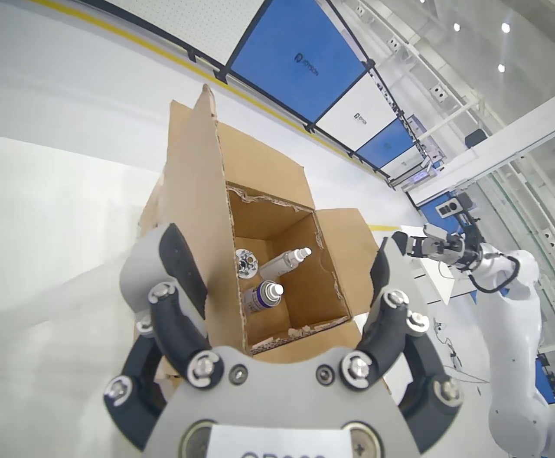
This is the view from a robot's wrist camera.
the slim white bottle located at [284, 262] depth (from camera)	16.4in
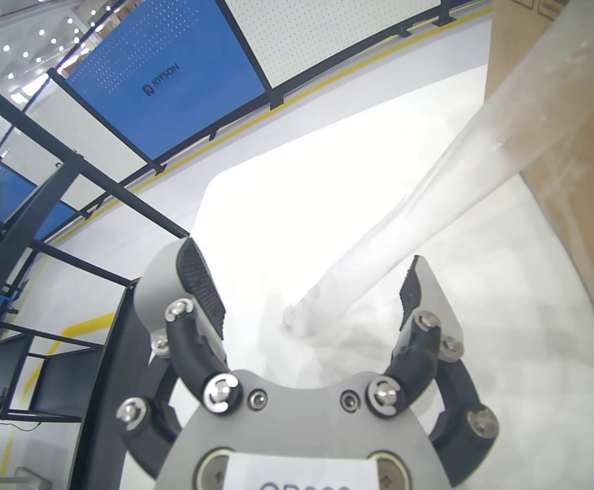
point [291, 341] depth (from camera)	7.2in
